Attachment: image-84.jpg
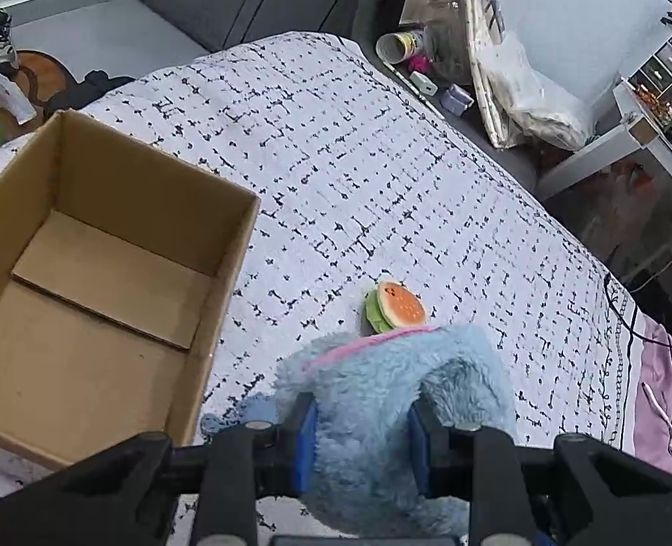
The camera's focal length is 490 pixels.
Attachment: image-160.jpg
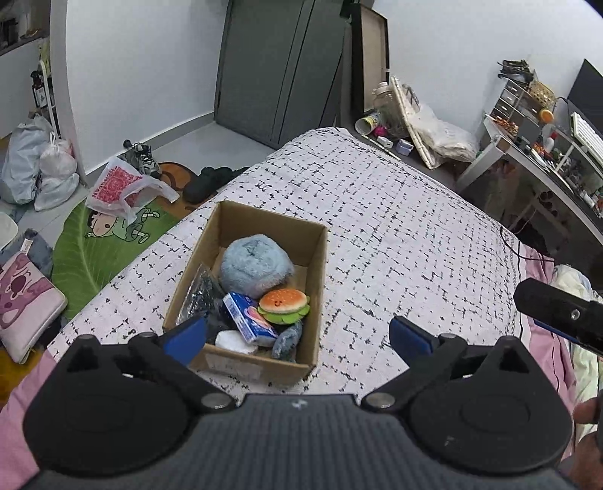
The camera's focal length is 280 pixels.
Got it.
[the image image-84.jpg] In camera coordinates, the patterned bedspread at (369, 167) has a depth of 0.543 metres.
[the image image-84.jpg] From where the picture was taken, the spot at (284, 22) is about 1.243 metres away.
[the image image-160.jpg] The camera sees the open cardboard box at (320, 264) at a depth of 0.333 metres.
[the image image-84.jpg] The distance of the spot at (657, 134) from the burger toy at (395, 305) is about 0.527 metres.
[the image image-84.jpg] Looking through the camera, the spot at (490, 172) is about 0.675 metres away.
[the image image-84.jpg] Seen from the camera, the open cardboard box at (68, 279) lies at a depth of 0.297 metres.
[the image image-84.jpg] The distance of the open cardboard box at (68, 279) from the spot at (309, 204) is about 0.232 metres.
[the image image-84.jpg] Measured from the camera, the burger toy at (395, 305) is 0.385 metres away.
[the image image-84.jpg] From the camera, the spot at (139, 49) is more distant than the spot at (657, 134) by 0.642 metres.
